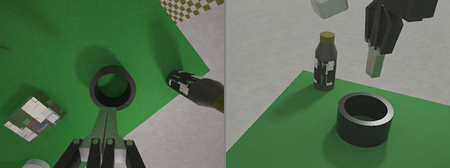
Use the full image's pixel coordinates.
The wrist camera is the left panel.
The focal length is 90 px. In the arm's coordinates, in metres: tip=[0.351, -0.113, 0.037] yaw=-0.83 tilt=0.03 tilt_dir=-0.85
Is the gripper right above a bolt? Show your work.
Bolt: at (4, 48)
Going straight down, the gripper lands at: (110, 83)
Offset right in the image ≈ -0.232 m
Offset up in the image ≈ 0.085 m
Image right, in the arm's axes = (cos(yaw), sin(yaw)) = (cos(-0.83), sin(-0.83)) = (0.675, -0.738)
Image up, in the arm's axes = (-sin(yaw), cos(yaw)) = (0.738, 0.675)
Move = offset right × image right + offset up × image up = -0.232 × (0.675, -0.738) + 0.085 × (0.738, 0.675) = (-0.094, 0.229) m
Goal = tip + move = (0.351, -0.113) + (-0.094, 0.229) = (0.257, 0.116) m
Distance to move = √((-0.094)² + 0.229²) = 0.248 m
Lined up (within 0.02 m)? 0.248 ≥ 0.02, so no
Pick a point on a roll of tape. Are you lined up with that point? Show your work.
Roll of tape: at (114, 101)
Going straight down, the gripper lands at: (110, 83)
Offset right in the image ≈ 0.010 m
Offset up in the image ≈ -0.039 m
Image right, in the arm's axes = (cos(yaw), sin(yaw)) = (cos(-0.83), sin(-0.83)) = (0.675, -0.738)
Image up, in the arm's axes = (-sin(yaw), cos(yaw)) = (0.738, 0.675)
Move = offset right × image right + offset up × image up = 0.010 × (0.675, -0.738) + (-0.039) × (0.738, 0.675) = (-0.022, -0.034) m
Goal = tip + move = (0.351, -0.113) + (-0.022, -0.034) = (0.329, -0.147) m
Distance to move = √((-0.022)² + (-0.034)²) = 0.040 m
Lined up (within 0.02 m)? 0.040 ≥ 0.02, so no
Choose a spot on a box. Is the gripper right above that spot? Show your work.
Box: at (35, 117)
Going straight down, the gripper lands at: (110, 83)
Offset right in the image ≈ -0.192 m
Offset up in the image ≈ -0.078 m
Image right, in the arm's axes = (cos(yaw), sin(yaw)) = (cos(-0.83), sin(-0.83)) = (0.675, -0.738)
Image up, in the arm's axes = (-sin(yaw), cos(yaw)) = (0.738, 0.675)
Move = offset right × image right + offset up × image up = -0.192 × (0.675, -0.738) + (-0.078) × (0.738, 0.675) = (-0.187, 0.089) m
Goal = tip + move = (0.351, -0.113) + (-0.187, 0.089) = (0.164, -0.024) m
Distance to move = √((-0.187)² + 0.089²) = 0.207 m
Lined up (within 0.02 m)? 0.207 ≥ 0.02, so no
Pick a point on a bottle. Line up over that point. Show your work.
Bottle: at (198, 89)
Going straight down, the gripper lands at: (110, 83)
Offset right in the image ≈ 0.140 m
Offset up in the image ≈ 0.018 m (measured in the arm's xy plane; from this camera angle, the point appears below the landing spot)
Image right, in the arm's axes = (cos(yaw), sin(yaw)) = (cos(-0.83), sin(-0.83)) = (0.675, -0.738)
Image up, in the arm's axes = (-sin(yaw), cos(yaw)) = (0.738, 0.675)
Move = offset right × image right + offset up × image up = 0.140 × (0.675, -0.738) + 0.018 × (0.738, 0.675) = (0.108, -0.091) m
Goal = tip + move = (0.351, -0.113) + (0.108, -0.091) = (0.459, -0.204) m
Distance to move = √(0.108² + (-0.091)²) = 0.141 m
Lined up already (within 0.02 m)? 0.141 ≥ 0.02, so no
